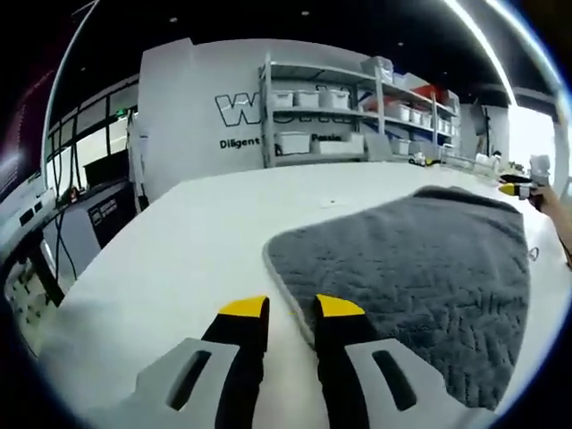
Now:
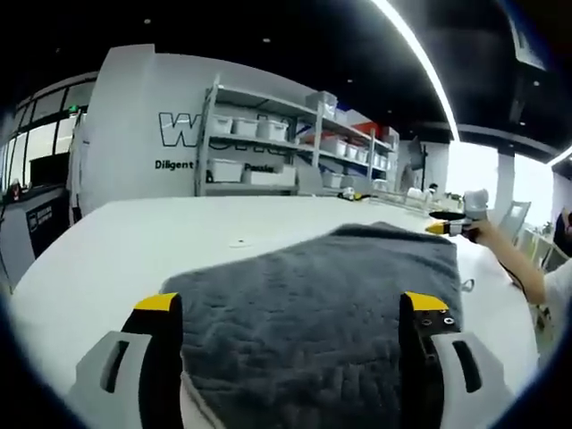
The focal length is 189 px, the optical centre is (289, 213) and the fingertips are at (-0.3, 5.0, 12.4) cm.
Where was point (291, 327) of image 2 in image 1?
[398, 276]
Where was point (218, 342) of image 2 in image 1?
[339, 289]
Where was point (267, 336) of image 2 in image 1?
[379, 284]
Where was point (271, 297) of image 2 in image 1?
[375, 249]
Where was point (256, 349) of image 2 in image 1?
[371, 295]
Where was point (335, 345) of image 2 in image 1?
[437, 292]
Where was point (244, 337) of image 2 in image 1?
[359, 285]
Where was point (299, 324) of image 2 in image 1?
[404, 274]
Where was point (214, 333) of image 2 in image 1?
[333, 282]
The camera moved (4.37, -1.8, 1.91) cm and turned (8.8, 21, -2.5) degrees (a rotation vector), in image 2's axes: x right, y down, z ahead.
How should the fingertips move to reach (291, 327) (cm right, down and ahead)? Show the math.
Match in image 1: (398, 276)
Lens distortion: too large to triangulate
Depth ≈ 16.2 cm
Right of the camera ≈ 0.2 cm
Down from the camera ≈ 11.2 cm
From the fingertips = (right, down, depth) - fingertips = (0.2, 11.2, 16.2) - (-0.3, 5.0, 12.4) = (0.5, 6.2, 3.8) cm
Would closing now pinch that exact spot? no
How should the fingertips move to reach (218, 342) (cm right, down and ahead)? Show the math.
Match in image 1: (339, 289)
Lens distortion: too large to triangulate
Depth ≈ 13.0 cm
Right of the camera ≈ -6.2 cm
Down from the camera ≈ 11.4 cm
From the fingertips = (right, down, depth) - fingertips = (-6.2, 11.4, 13.0) - (-0.3, 5.0, 12.4) = (-5.9, 6.4, 0.6) cm
Would closing now pinch that exact spot? no
